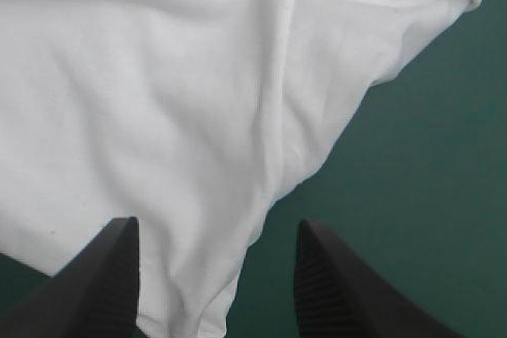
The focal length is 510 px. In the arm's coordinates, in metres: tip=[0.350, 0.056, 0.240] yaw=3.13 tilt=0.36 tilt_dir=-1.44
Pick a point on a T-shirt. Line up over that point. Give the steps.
T-shirt: at (192, 311)
Going straight down, the gripper lands at: (228, 178)
Offset right in the image ~ -0.016 m
Offset up in the image ~ -0.067 m
Image right, in the arm's axes = (cos(yaw), sin(yaw)) = (cos(3.13), sin(3.13)) = (-1.000, 0.012)
Image up, in the arm's axes = (-sin(yaw), cos(yaw)) = (-0.012, -1.000)
Move = offset right * image right + offset up * image up = -0.016 * (-1.000, 0.012) + (-0.067) * (-0.012, -1.000) = (0.017, 0.067) m
New position = tip + move = (0.350, 0.056) + (0.017, 0.067) = (0.367, 0.123) m
Length of the move = sqrt(0.017**2 + 0.067**2) = 0.069 m
Lined up already (within 0.02 m)? 0.069 >= 0.02, so no
